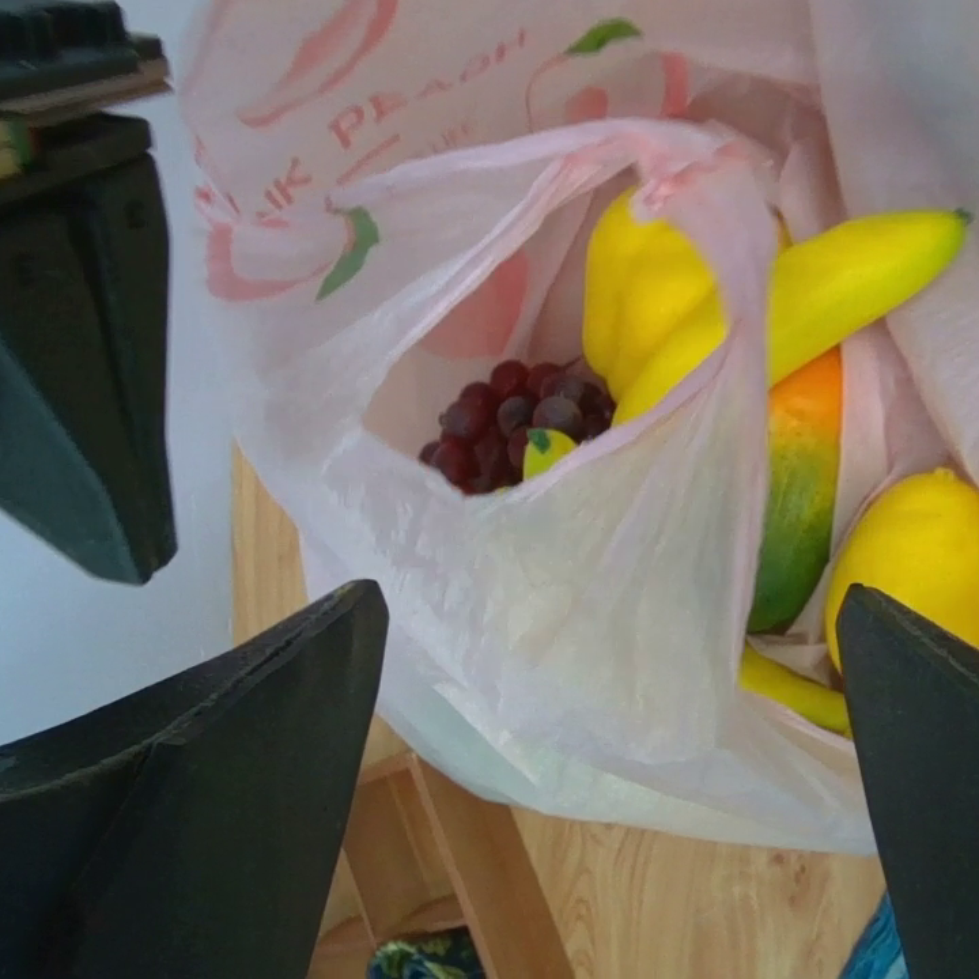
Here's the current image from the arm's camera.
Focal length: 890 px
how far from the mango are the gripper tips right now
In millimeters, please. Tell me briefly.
Roughly 180 mm.
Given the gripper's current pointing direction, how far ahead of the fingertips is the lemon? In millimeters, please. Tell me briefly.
About 87 mm, forward only.
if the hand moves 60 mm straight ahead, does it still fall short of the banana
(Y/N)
Y.
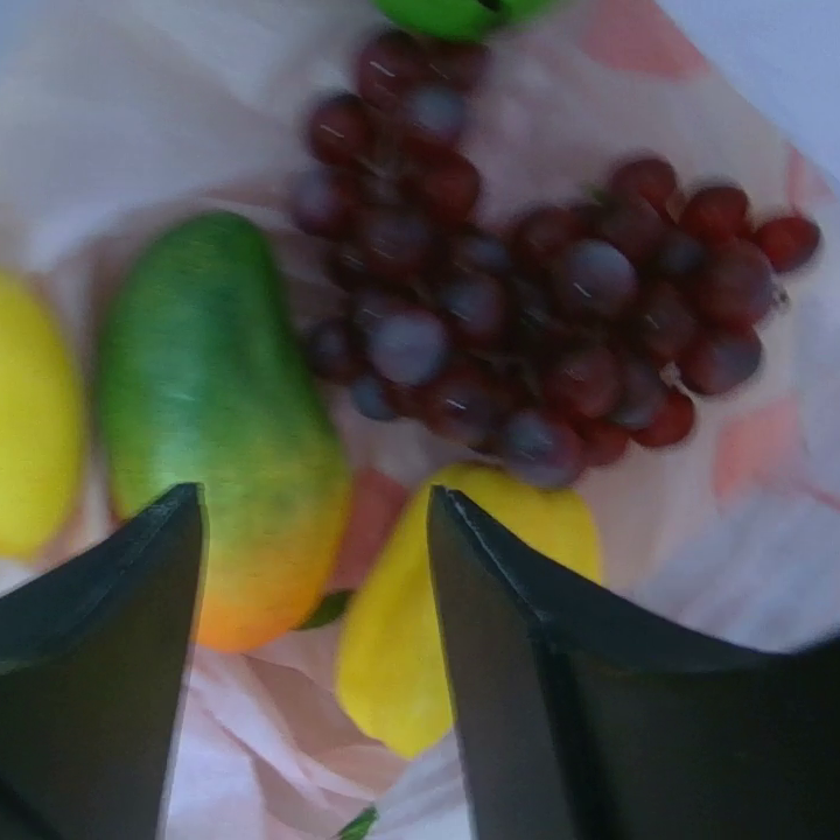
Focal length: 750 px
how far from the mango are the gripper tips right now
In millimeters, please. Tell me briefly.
Roughly 51 mm.
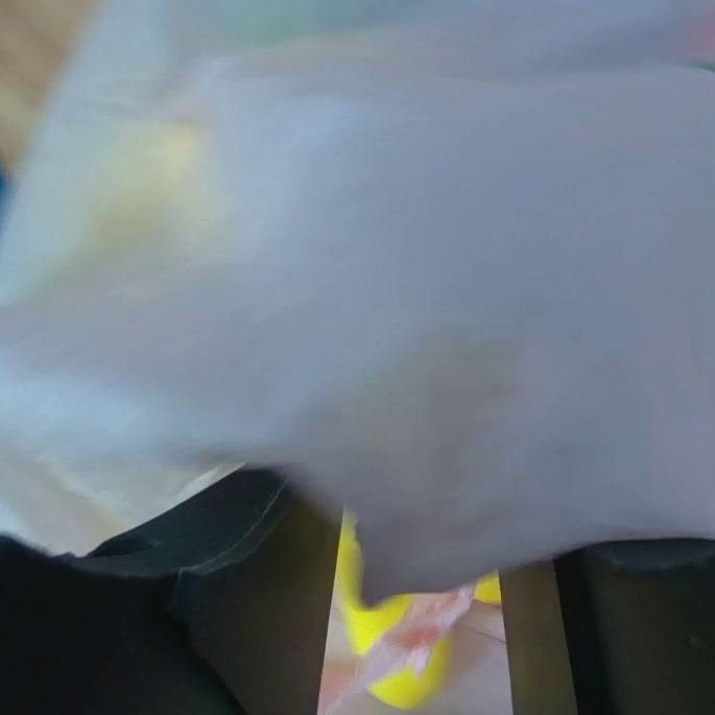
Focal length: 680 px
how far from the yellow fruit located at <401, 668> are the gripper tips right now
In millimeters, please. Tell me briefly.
Roughly 131 mm.
